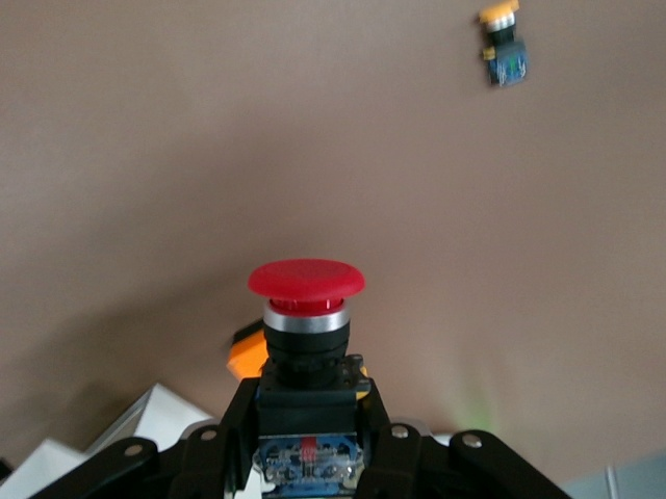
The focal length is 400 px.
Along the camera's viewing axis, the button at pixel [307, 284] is 5.0 in out.
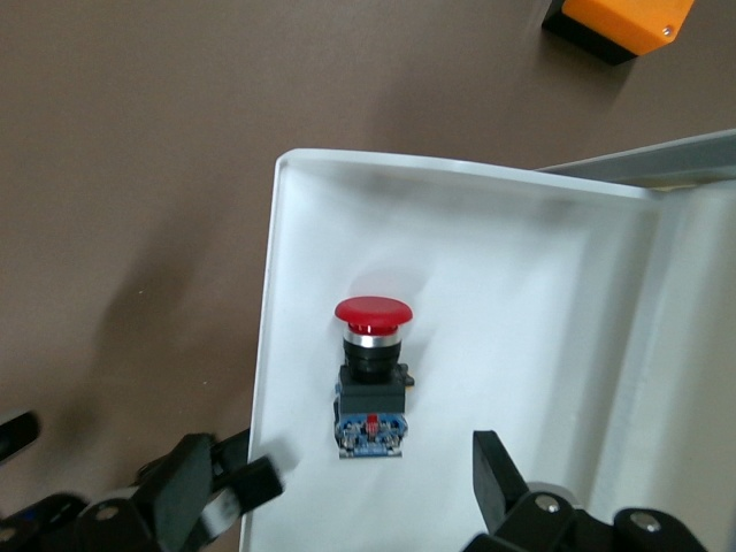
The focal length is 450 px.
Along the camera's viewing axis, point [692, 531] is 7.4 in out.
